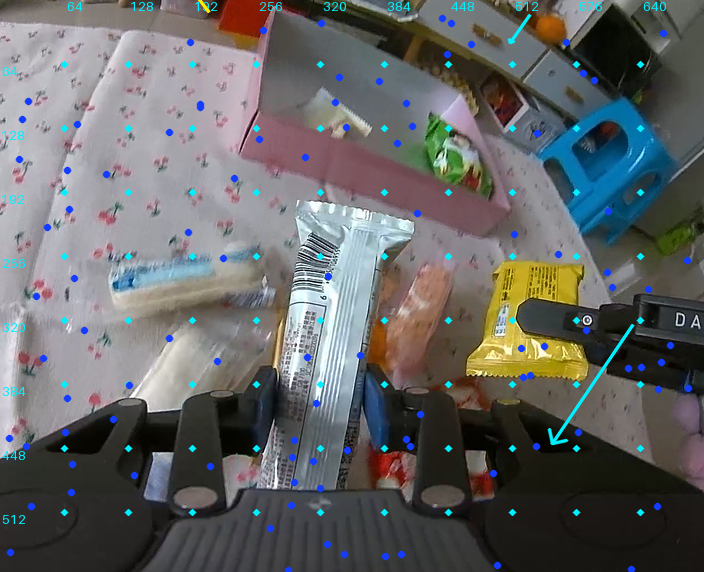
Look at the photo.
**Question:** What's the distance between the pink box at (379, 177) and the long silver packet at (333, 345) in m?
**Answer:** Around 0.222 metres

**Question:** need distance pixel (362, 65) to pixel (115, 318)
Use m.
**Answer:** Around 0.379 metres

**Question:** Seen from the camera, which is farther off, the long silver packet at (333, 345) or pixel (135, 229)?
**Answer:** Pixel (135, 229)

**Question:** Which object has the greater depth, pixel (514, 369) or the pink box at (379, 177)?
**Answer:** The pink box at (379, 177)

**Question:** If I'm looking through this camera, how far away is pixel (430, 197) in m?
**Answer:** Around 0.348 metres

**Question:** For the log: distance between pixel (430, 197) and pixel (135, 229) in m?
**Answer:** Around 0.235 metres

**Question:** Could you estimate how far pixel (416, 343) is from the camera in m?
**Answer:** Around 0.242 metres

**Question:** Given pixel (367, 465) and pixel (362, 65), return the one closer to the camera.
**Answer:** Pixel (367, 465)

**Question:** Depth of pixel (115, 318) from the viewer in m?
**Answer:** Around 0.197 metres

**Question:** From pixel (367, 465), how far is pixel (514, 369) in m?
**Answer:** Around 0.098 metres

